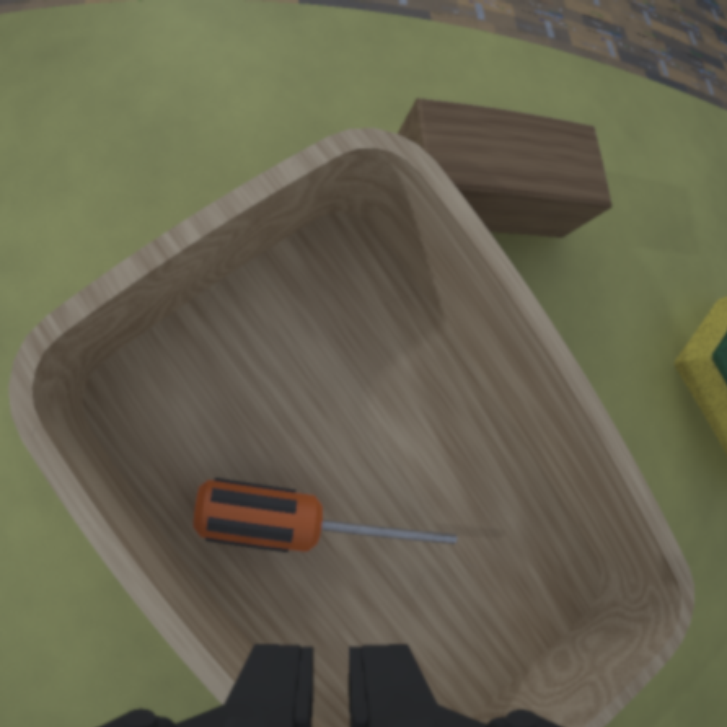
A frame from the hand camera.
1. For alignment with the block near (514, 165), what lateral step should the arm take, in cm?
Should be 7.0 centimeters right.
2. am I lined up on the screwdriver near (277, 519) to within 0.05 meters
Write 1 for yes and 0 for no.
1
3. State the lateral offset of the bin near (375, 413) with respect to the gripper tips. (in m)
For the bin near (375, 413): 0.017 meters right.
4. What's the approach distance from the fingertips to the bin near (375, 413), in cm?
Approx. 12.6 centimeters.
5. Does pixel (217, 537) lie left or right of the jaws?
Pretty sure it's left.
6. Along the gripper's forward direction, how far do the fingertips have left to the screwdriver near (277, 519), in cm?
About 9.4 centimeters.
